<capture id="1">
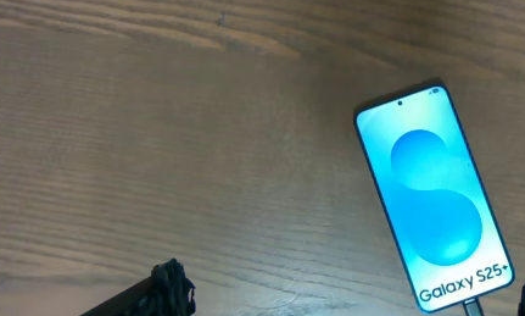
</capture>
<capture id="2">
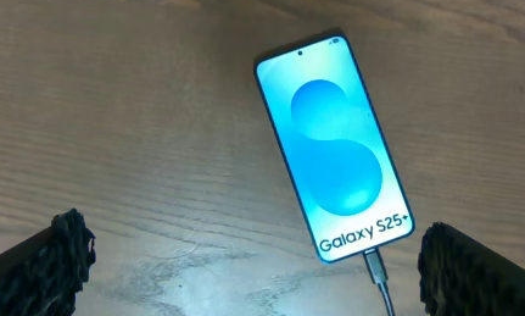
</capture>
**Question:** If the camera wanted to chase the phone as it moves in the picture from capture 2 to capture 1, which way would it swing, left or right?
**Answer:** right

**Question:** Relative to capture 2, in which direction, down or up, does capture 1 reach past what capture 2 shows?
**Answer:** up

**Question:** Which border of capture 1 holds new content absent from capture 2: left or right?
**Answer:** left

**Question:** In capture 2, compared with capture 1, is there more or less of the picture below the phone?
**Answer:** more

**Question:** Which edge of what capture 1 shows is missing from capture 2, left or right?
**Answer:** left

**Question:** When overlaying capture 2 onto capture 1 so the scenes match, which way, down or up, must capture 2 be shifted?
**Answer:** down

